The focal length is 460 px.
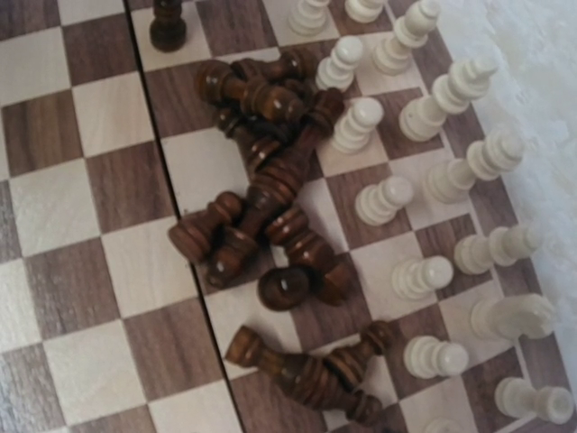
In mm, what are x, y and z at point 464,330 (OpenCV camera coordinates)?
(74, 47, 179)

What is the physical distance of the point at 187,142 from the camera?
173 millimetres

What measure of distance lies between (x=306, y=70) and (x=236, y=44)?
0.03 metres

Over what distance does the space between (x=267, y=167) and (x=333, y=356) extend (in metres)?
0.07

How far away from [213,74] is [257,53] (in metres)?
0.03

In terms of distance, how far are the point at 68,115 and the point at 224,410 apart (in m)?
0.12

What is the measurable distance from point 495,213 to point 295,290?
0.357ft

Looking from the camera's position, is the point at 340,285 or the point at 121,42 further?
the point at 121,42

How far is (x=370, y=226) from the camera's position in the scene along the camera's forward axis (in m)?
0.18

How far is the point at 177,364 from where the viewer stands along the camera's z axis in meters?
0.15

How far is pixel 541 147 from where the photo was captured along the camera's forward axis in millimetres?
241

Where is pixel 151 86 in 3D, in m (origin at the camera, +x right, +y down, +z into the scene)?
(-0.053, -0.052, 0.175)

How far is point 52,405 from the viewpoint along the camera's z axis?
14.2cm

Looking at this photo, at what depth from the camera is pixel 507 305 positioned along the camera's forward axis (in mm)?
162

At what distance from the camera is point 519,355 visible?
0.18 metres

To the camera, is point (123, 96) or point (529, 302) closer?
point (529, 302)

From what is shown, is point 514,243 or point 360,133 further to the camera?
point 360,133

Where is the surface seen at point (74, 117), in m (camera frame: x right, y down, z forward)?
(-0.081, -0.038, 0.166)

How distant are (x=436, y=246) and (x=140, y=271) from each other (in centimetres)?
11.8

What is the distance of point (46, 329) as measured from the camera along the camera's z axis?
0.484ft

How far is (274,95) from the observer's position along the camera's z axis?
15.3 cm
